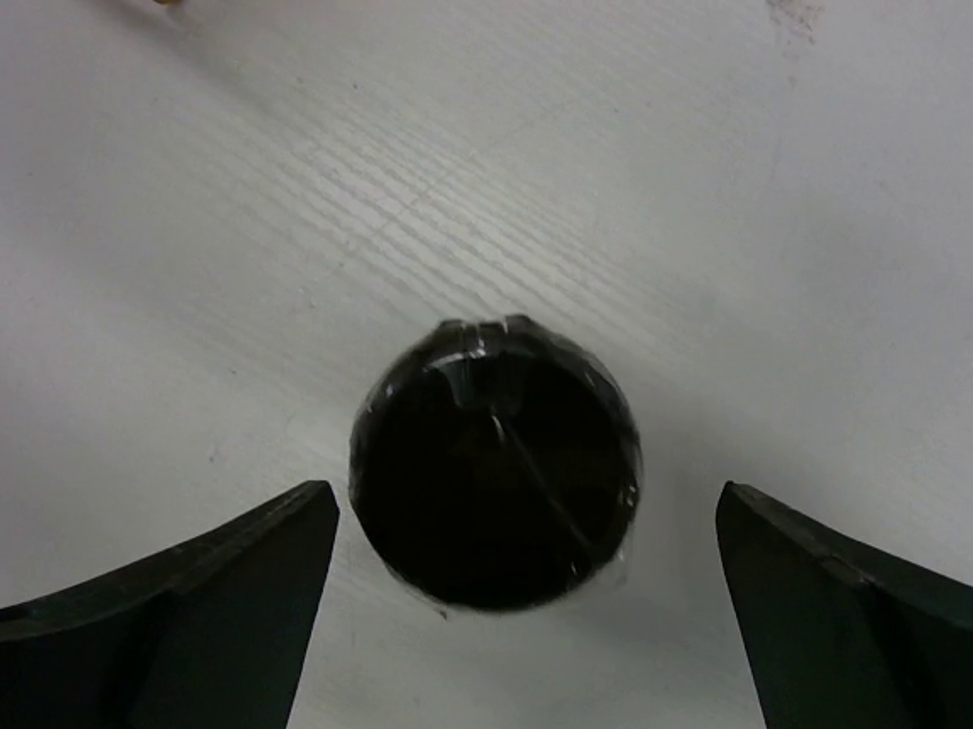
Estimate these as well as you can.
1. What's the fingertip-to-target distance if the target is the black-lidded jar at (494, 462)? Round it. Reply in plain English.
Distance from the claw tips to the black-lidded jar at (494, 462) is estimated at 6 cm.
